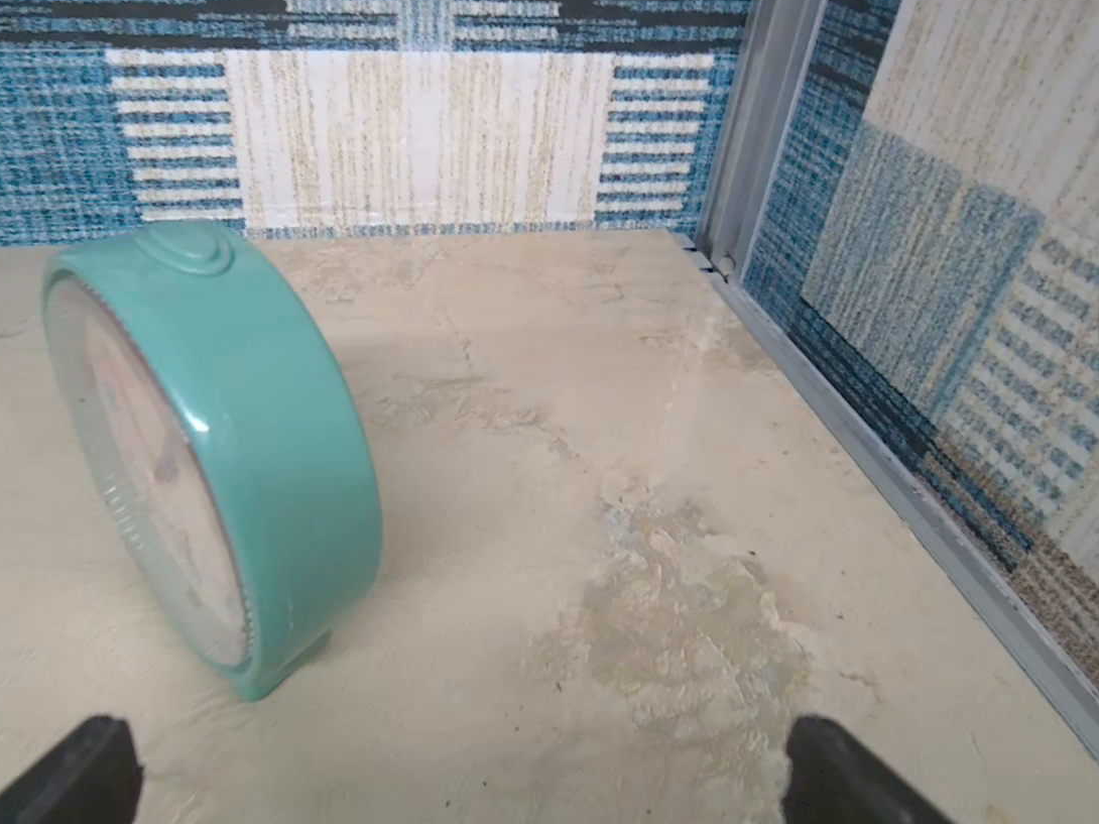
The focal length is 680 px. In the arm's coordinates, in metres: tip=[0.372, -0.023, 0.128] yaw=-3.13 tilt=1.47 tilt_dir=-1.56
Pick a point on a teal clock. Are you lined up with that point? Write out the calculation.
Teal clock: pixel (212, 412)
Going straight down, the gripper lands: below the image
Error right in the image ≈ -0.057 m
Error up in the image ≈ 0.073 m
Image right, in the arm's axes = (cos(yaw), sin(yaw)) = (cos(-3.13), sin(-3.13)) = (-1.000, -0.012)
Image up, in the arm's axes = (-sin(yaw), cos(yaw)) = (0.012, -1.000)
Move = error right × image right + error up × image up = -0.057 × (-1.000, -0.012) + 0.073 × (0.012, -1.000) = (0.058, -0.072) m
Target = tip + move = (0.372, -0.023) + (0.058, -0.072) = (0.430, -0.095) m
Distance to move = √(0.058² + (-0.072)²) = 0.092 m
Lined up (within 0.02 m)? 0.092 ≥ 0.02, so no
